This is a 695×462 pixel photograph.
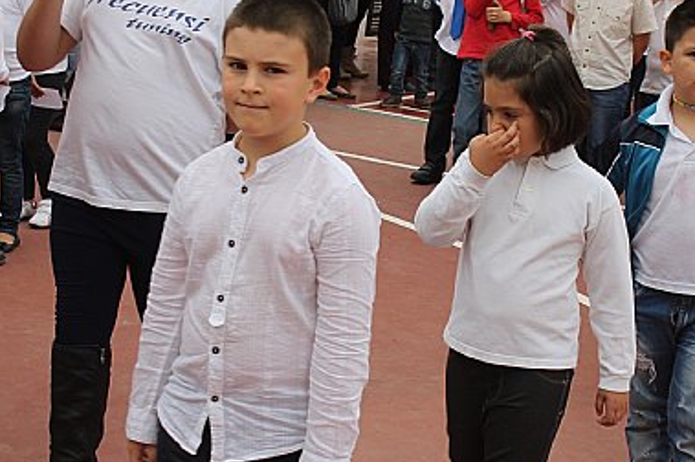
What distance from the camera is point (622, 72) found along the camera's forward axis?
29.4ft

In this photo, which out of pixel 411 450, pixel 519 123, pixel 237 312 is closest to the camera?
pixel 237 312

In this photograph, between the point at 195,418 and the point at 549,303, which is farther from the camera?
the point at 549,303

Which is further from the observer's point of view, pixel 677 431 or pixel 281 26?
pixel 677 431

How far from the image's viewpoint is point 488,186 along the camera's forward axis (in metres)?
4.04

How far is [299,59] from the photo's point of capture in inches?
124

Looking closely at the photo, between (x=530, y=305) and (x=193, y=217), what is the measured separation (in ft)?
3.90

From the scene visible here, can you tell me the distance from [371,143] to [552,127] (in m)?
7.41

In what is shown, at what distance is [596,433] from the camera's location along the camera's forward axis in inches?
226

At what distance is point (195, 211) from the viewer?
3.18m

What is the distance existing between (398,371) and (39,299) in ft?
5.91

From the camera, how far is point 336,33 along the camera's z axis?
13.3 meters

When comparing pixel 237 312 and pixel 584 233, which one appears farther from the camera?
pixel 584 233

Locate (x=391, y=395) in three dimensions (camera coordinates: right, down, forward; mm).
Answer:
(184, 683, 5861)

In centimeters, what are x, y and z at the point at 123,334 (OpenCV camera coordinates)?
(-100, 46, 632)

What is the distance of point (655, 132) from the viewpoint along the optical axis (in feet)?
14.8

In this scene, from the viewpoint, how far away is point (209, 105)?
4.17 m

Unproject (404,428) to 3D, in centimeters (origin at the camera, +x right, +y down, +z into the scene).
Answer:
(22, 77, 553)

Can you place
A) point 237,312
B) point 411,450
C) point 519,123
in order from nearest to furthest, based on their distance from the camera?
point 237,312 < point 519,123 < point 411,450

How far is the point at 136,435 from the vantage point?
3272mm

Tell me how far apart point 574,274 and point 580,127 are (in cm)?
42

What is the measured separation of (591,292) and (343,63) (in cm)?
1020

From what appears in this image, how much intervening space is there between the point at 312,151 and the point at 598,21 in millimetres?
6018
